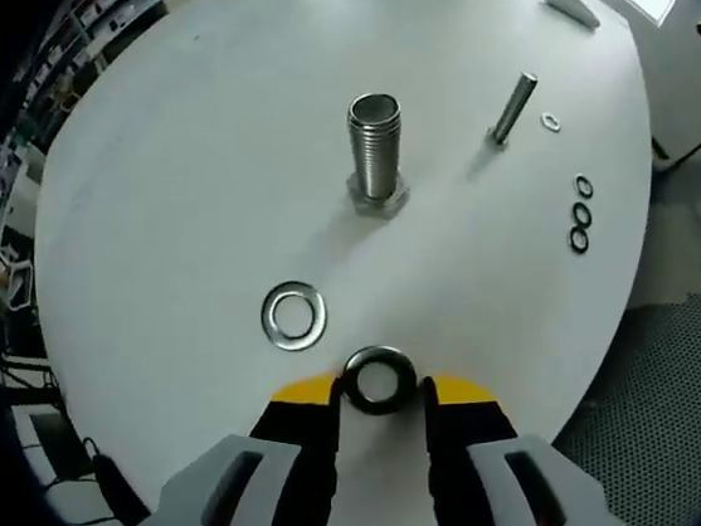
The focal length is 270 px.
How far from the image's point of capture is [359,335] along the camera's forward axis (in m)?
0.13

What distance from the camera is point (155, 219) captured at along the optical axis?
0.17 m

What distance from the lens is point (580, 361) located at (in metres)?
0.11

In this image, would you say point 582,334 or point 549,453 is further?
point 582,334

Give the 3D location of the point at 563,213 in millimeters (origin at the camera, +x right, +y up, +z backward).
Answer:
(137, 33, -131)

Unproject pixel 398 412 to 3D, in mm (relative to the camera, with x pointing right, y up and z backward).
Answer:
(23, -76, -120)

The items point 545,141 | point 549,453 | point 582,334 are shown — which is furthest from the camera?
point 545,141

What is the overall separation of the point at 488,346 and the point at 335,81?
213 millimetres

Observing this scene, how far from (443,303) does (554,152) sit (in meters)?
0.14

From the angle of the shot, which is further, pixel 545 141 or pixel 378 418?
pixel 545 141

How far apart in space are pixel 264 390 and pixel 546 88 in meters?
0.33

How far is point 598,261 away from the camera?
0.396 ft

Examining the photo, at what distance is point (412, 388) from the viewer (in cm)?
12.0

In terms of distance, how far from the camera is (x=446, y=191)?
0.470 feet

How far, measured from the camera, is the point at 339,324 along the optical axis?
5.27 inches

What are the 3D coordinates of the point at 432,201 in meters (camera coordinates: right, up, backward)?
(0.046, 0.035, -0.143)

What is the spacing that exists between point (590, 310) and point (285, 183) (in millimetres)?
211

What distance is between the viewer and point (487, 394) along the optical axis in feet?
0.25

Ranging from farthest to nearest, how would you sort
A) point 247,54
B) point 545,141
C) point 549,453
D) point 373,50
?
point 247,54
point 373,50
point 545,141
point 549,453

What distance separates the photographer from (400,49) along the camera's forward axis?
180mm

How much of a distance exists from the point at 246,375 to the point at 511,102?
0.21 meters

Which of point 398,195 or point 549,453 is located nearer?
point 549,453

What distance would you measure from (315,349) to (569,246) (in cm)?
16.5
